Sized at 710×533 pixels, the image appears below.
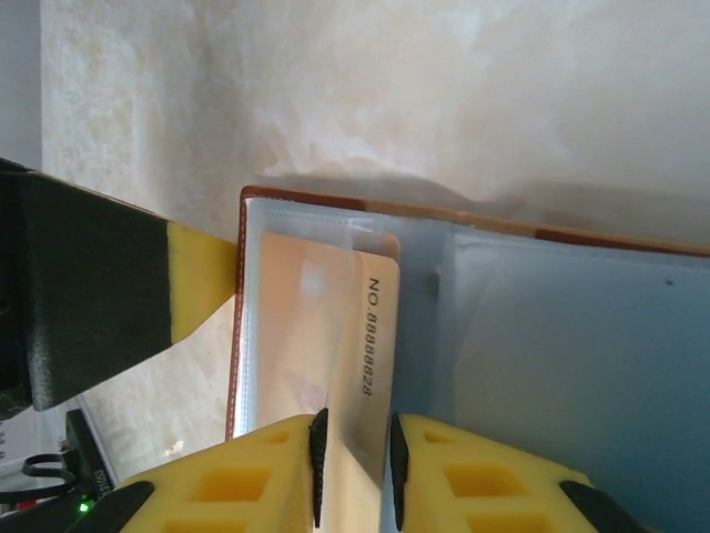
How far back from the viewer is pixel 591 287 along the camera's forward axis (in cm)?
7.4

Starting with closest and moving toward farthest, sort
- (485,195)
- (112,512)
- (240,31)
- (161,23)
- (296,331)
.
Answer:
(112,512), (485,195), (296,331), (240,31), (161,23)

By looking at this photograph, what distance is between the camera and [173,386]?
21.4 cm

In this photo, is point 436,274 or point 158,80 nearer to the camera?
point 436,274

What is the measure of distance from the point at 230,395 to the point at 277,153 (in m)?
0.09

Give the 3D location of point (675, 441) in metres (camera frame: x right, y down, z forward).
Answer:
(0.049, 0.026, 0.066)

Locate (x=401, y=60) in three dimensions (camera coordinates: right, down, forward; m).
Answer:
(0.010, -0.048, 0.099)

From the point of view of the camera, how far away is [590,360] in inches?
2.94

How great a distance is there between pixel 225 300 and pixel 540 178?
0.339 ft

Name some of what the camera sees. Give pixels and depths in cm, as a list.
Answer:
- orange-tan card (372, 322): 10.0 cm
- card holder (578, 366): 7.6 cm

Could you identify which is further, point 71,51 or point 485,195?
point 71,51

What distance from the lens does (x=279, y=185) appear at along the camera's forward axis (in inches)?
5.37

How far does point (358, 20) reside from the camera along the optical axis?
10.7 cm

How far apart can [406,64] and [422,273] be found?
47mm

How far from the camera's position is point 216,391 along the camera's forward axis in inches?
7.09

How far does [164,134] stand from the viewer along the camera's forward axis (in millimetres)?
196

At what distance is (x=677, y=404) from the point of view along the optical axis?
0.215 feet
